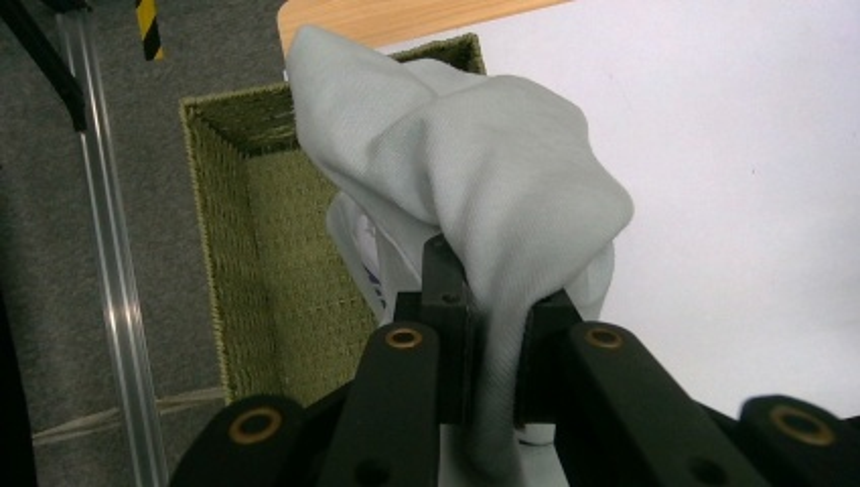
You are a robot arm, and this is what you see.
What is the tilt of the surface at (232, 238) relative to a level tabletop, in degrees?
around 88°
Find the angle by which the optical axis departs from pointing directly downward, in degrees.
around 6°
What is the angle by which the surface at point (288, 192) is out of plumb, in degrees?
around 89°
